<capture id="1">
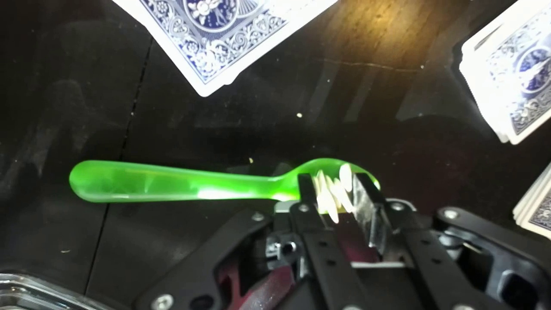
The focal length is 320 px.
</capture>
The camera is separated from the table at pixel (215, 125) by 0.163 metres.
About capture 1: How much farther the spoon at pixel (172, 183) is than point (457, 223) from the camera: 0.044 metres.
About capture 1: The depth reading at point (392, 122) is 0.177 metres.
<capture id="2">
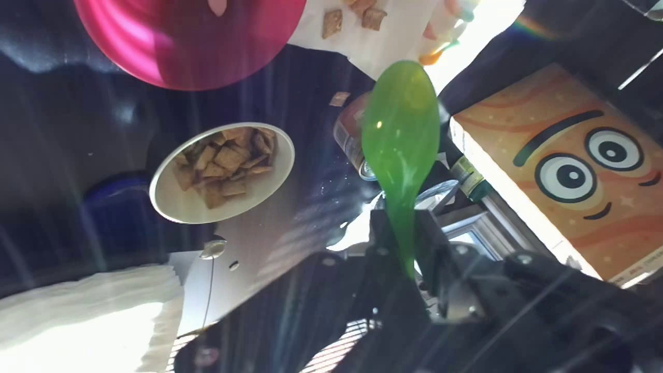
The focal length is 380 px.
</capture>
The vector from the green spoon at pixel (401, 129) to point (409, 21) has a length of 0.239 metres.
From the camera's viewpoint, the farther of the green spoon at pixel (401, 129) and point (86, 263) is point (86, 263).
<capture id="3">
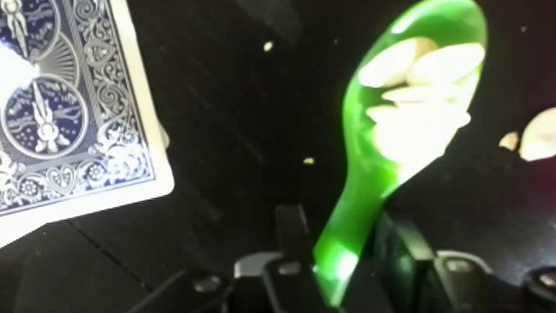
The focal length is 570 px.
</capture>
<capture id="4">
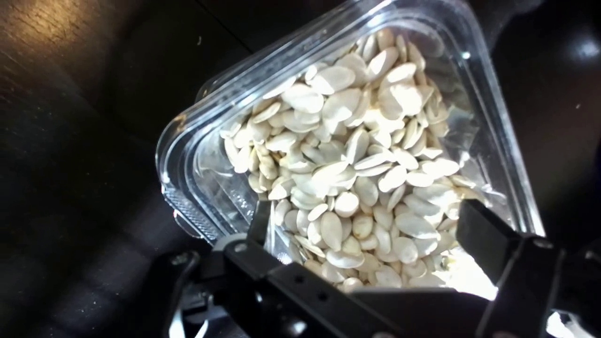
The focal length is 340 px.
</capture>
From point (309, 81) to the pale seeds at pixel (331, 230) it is 0.082 metres.
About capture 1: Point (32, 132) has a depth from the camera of 0.151 metres.
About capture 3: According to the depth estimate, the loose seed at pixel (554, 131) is 0.176 metres from the camera.
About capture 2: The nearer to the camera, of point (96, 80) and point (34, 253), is point (96, 80).
